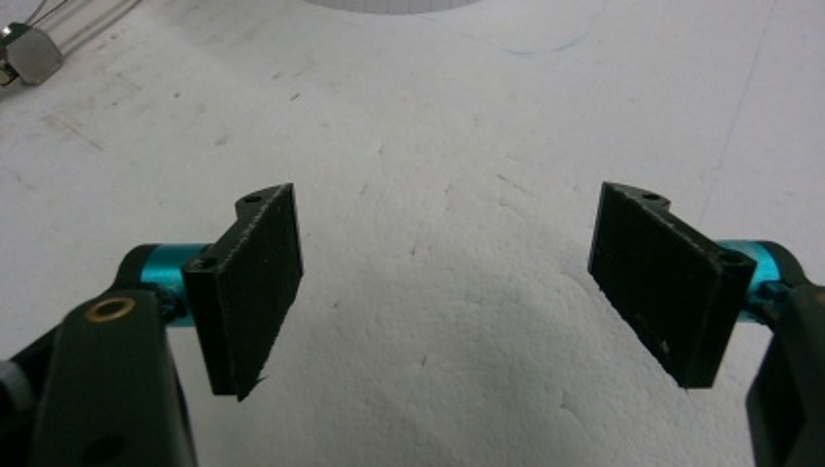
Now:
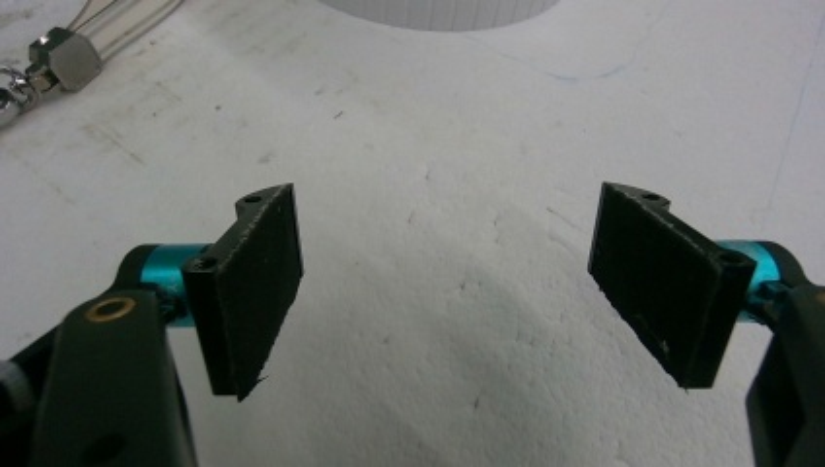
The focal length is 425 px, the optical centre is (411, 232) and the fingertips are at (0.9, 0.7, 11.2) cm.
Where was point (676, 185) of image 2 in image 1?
[629, 150]
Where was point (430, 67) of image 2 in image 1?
[387, 48]
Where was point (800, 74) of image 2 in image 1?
[754, 40]
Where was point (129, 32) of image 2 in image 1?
[90, 26]
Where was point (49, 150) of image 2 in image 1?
[10, 141]
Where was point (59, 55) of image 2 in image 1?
[16, 49]
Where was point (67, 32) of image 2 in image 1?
[24, 26]
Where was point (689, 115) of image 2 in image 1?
[643, 83]
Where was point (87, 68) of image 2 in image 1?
[47, 62]
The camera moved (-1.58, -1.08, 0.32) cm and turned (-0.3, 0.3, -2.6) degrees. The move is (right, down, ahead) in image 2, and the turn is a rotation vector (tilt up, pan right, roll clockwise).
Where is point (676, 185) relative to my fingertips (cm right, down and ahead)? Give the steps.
Match in image 1: (629, 150)
Lens distortion: small
Without the rotation = (629, 150) rotated by (0.3, -0.3, 2.6) degrees = (630, 158)
Shift in x = 630 - 676 = -46 px
Pixels from centre = 630 - 411 = 219 px
Depth = (focal length * move right - pixels from centre * move ahead) / shift = (425 * (-1.58) - 219 * 0.32) / (-46) = (-671.5 - 70.08) / (-46) = -741.58 / (-46) = 16.1 cm
Right of the camera = (x - centre x) * depth / focal length = (676 - 411) * 16.1 / 425 = 10.0 cm
Down from the camera = (y - centre y) * depth / focal length = (185 - 232) * 16.1 / 425 = -1.8 cm
From the fingertips = (right, down, depth) - fingertips = (10.0, -1.8, 16.1) - (0.9, 0.7, 11.2) = (9.1, -2.5, 4.9) cm
Would closing now pinch that exact spot? no
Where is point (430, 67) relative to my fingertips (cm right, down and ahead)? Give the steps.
Match in image 1: (387, 48)
Lens distortion: small
Without the rotation = (387, 48) rotated by (0.3, -0.3, 2.6) degrees = (393, 44)
Shift in x = 393 - 430 = -37 px
Pixels from centre = 393 - 411 = -18 px
Depth = (focal length * move right - pixels from centre * move ahead) / shift = (425 * (-1.58) - (-18) * 0.32) / (-37) = (-671.5 - (-5.76)) / (-37) = -665.74 / (-37) = 18.0 cm
Right of the camera = (x - centre x) * depth / focal length = (430 - 411) * 18.0 / 425 = 0.8 cm
Down from the camera = (y - centre y) * depth / focal length = (67 - 232) * 18.0 / 425 = -7.0 cm
From the fingertips = (right, down, depth) - fingertips = (0.8, -7.0, 18.0) - (0.9, 0.7, 11.2) = (-0.1, -7.7, 6.8) cm
Would closing now pinch that exact spot? no
